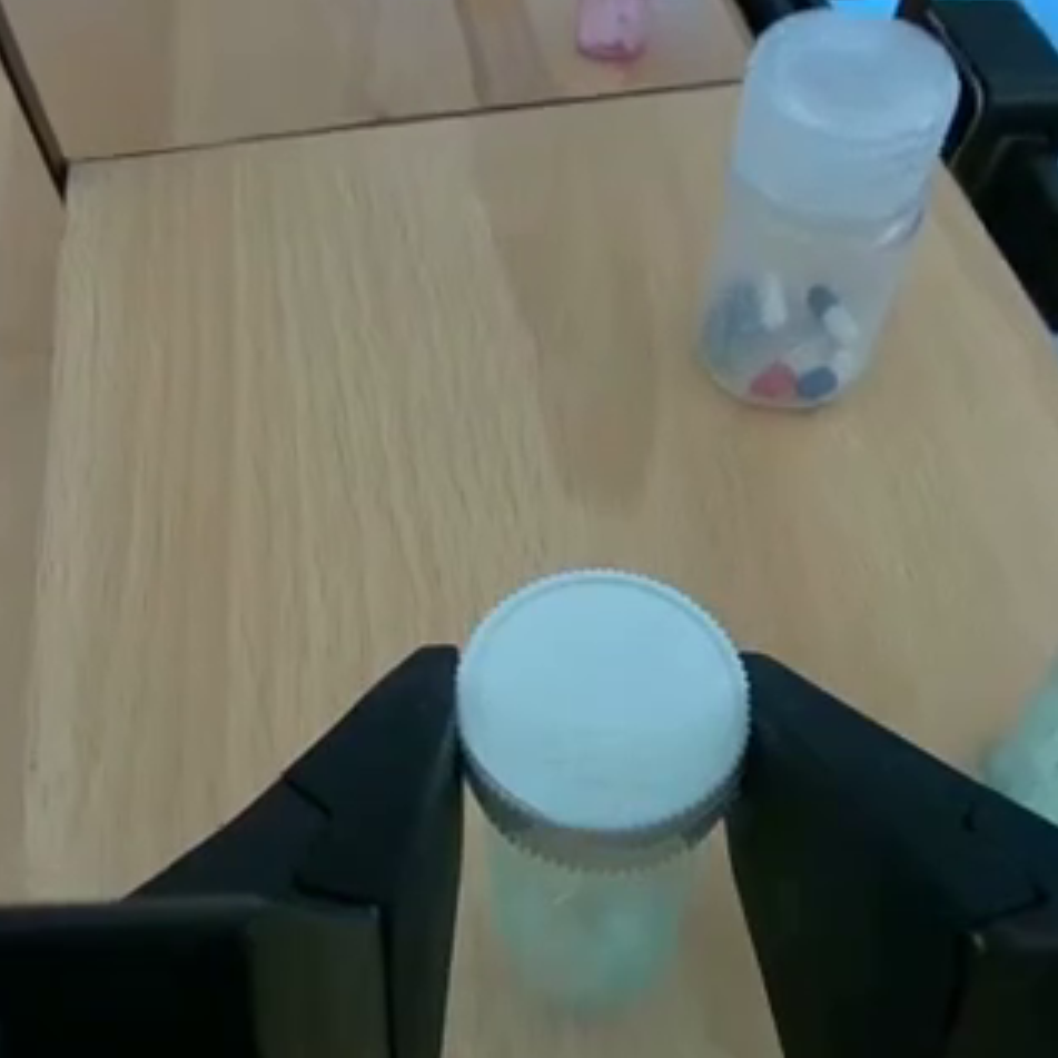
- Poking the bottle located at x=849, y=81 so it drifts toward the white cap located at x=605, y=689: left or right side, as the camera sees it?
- Right.
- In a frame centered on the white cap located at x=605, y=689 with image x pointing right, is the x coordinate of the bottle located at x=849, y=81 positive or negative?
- Positive.
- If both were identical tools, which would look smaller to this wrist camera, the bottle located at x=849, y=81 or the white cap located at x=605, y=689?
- The bottle.
